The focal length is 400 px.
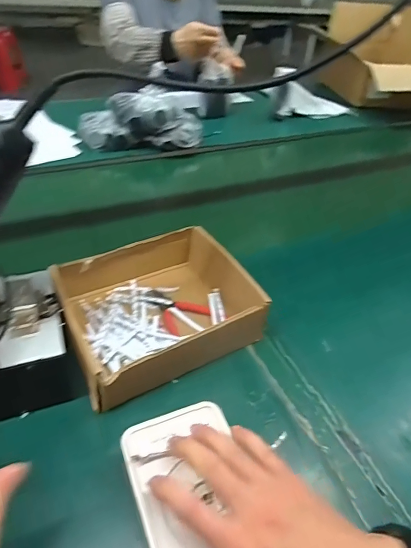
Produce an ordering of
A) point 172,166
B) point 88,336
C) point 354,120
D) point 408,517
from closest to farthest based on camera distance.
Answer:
point 408,517 → point 88,336 → point 172,166 → point 354,120

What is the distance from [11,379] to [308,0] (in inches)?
38.10

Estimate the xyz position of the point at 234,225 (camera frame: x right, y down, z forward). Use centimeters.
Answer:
(6.6, -10.9, 89.1)

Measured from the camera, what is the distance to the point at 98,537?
1.313 ft

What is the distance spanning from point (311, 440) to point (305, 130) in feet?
3.346

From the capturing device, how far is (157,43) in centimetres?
103.0

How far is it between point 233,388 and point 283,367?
68mm

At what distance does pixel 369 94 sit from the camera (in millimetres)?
1224

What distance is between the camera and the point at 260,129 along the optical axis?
121.9 cm

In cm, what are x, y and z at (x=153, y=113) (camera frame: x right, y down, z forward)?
(-11.4, -35.3, 87.0)

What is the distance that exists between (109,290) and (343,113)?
3.257 feet

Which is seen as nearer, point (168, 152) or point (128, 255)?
point (128, 255)

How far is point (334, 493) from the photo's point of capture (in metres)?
0.376

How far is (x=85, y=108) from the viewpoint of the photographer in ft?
4.096

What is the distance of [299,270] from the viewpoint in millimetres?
845

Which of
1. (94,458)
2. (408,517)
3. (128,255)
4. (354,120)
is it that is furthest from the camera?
(354,120)

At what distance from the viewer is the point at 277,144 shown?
1118 mm

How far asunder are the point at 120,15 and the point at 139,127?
1.414ft

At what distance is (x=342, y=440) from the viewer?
416mm

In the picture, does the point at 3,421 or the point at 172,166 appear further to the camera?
the point at 172,166

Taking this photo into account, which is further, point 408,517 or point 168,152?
point 168,152

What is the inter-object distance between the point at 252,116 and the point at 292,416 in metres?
1.014

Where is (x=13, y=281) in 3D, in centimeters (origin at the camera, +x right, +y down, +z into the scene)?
(-19.6, 0.8, 40.4)
